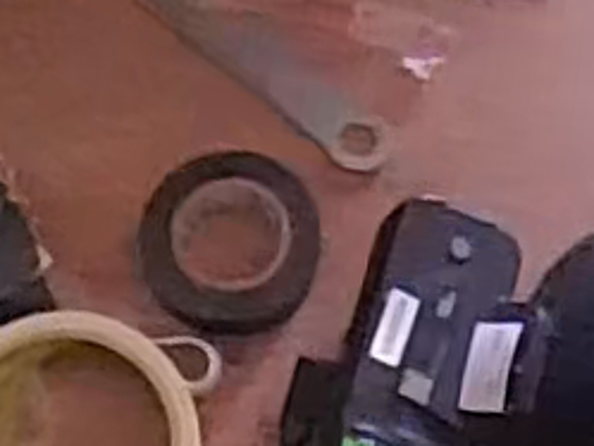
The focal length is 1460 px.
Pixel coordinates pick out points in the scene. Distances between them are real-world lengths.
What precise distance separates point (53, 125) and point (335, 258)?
4.77 inches

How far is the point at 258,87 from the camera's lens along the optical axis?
0.571 meters

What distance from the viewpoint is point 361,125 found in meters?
0.565

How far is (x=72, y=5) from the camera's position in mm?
575

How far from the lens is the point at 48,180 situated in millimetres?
546

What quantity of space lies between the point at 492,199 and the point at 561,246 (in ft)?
0.108

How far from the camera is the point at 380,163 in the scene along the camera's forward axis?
0.559 m

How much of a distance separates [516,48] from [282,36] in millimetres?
92

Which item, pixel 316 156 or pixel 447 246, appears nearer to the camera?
pixel 447 246

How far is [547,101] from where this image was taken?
559 mm

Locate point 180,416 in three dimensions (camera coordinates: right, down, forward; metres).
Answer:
(-0.040, 0.066, 0.498)

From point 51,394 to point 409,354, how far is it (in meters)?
0.132

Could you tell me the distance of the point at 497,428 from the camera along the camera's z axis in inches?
19.21

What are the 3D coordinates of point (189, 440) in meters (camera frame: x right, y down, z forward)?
(-0.037, 0.074, 0.497)

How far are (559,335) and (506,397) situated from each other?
0.088ft

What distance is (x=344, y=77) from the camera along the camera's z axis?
573 millimetres

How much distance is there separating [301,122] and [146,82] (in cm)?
6.3

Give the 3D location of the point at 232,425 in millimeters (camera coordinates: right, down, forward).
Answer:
(-23, 72, 521)

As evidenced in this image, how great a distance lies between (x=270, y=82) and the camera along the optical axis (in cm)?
57.2
